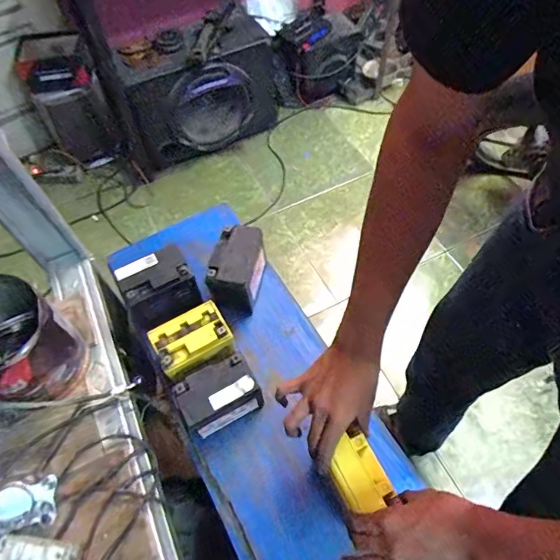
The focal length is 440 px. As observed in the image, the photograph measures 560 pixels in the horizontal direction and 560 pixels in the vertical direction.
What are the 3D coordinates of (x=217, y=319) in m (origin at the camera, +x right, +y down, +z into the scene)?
(-0.096, 0.060, 0.670)

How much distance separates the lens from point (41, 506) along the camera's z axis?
1.787 feet

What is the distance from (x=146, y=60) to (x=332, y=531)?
1.31m

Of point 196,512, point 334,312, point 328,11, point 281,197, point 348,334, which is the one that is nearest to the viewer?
point 348,334

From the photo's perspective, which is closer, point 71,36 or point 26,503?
point 26,503

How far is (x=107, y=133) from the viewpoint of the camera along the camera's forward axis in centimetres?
150.9

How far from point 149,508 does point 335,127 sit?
1384 millimetres

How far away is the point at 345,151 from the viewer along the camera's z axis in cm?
155.7

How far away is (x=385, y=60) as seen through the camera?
1.66 metres

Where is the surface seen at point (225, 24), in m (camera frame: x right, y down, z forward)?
(-0.157, -0.741, 1.278)

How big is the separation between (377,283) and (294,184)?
3.598 feet

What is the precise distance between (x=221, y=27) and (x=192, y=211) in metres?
0.56

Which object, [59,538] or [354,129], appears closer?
[59,538]

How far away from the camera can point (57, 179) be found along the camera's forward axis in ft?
5.26

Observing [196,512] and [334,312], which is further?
[334,312]

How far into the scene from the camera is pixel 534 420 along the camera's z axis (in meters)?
1.08

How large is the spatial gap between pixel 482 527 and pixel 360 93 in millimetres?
1584

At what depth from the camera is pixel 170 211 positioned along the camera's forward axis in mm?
1498

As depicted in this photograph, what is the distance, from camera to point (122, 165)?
159.3 cm

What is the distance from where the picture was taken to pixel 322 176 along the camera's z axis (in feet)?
5.00

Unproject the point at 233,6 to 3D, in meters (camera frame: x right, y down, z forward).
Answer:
(-0.153, -0.896, 1.444)

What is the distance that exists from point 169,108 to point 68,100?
1.118 ft

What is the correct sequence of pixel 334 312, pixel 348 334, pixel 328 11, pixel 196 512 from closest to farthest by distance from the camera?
pixel 348 334 → pixel 196 512 → pixel 334 312 → pixel 328 11
